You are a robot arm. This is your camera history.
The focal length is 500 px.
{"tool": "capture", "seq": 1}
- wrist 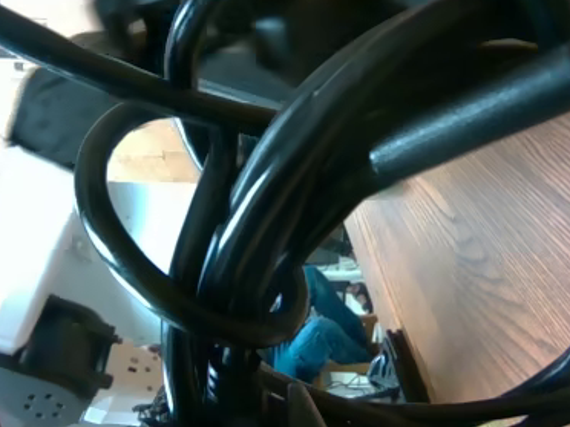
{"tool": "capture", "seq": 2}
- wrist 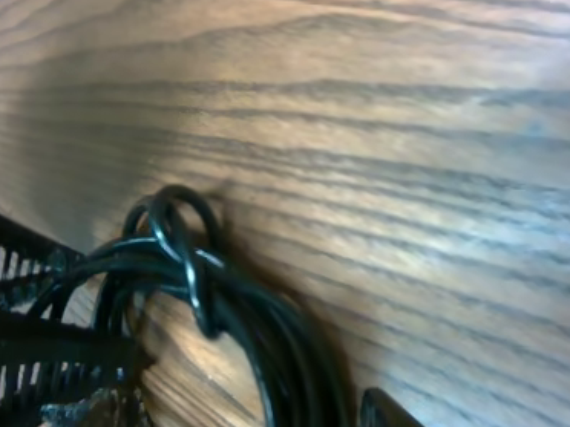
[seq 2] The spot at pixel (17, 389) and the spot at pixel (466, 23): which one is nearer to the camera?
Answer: the spot at pixel (466, 23)
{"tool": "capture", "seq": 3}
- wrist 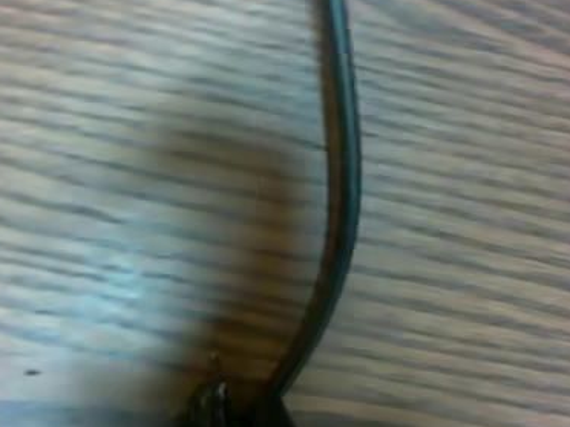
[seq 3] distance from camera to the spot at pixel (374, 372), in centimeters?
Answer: approximately 10.2 centimetres
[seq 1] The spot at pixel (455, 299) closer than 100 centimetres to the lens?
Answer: yes
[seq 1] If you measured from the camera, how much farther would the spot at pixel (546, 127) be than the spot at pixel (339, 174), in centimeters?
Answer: approximately 28.3 centimetres
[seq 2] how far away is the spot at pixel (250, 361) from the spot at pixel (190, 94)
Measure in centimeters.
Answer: approximately 9.7 centimetres
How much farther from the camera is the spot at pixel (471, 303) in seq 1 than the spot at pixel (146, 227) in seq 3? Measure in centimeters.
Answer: 36.5 centimetres
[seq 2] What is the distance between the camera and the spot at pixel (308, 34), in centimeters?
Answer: approximately 15.2 centimetres
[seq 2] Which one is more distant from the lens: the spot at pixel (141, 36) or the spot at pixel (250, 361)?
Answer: the spot at pixel (141, 36)
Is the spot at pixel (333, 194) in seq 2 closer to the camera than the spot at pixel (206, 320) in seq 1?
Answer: no
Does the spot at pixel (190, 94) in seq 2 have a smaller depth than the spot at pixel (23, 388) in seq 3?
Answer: no
